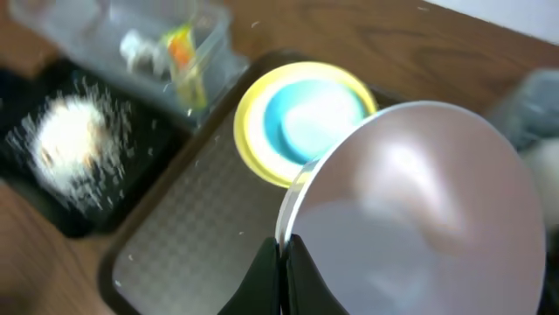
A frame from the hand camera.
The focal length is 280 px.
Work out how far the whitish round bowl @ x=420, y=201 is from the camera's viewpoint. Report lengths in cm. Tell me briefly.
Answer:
The z-distance from the camera to the whitish round bowl @ x=420, y=201 is 13.9 centimetres.
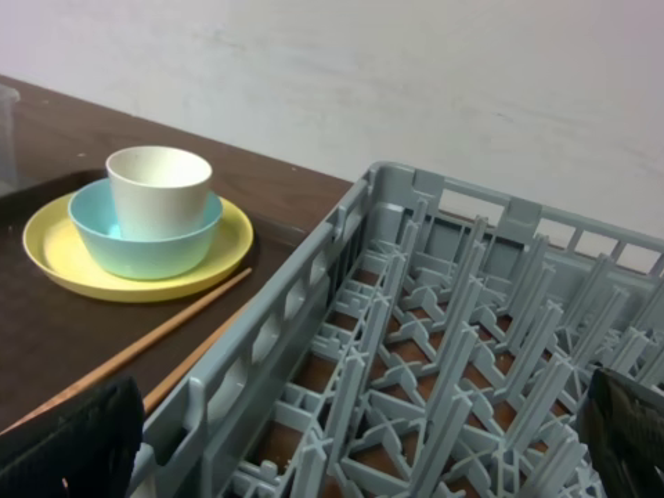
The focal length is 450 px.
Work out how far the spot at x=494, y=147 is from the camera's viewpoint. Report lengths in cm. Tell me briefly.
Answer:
The z-distance from the camera to the spot at x=494, y=147 is 54.5 centimetres.
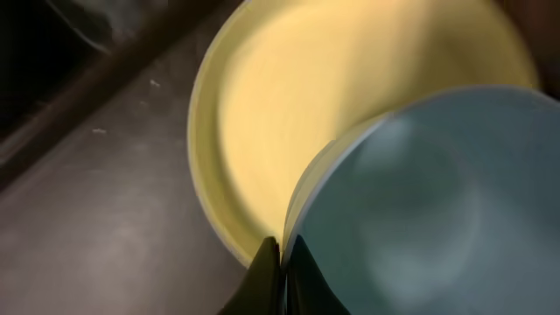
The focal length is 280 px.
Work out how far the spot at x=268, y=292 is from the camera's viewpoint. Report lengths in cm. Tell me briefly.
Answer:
The z-distance from the camera to the spot at x=268, y=292 is 6.0 centimetres.
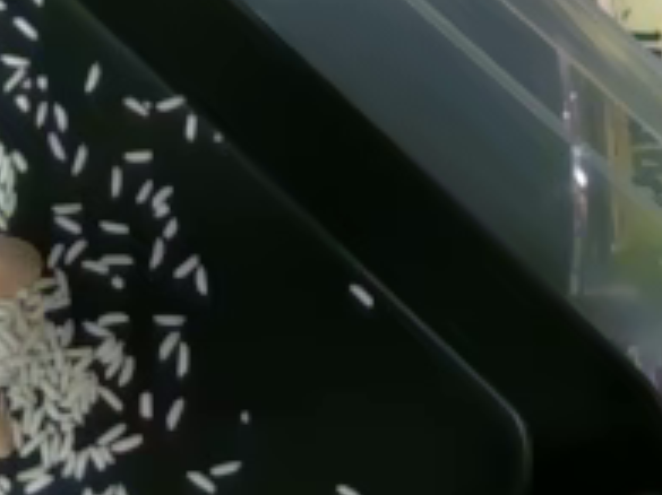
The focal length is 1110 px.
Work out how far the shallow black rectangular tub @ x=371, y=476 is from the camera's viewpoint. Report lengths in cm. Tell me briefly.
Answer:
The z-distance from the camera to the shallow black rectangular tub @ x=371, y=476 is 25.3 centimetres.
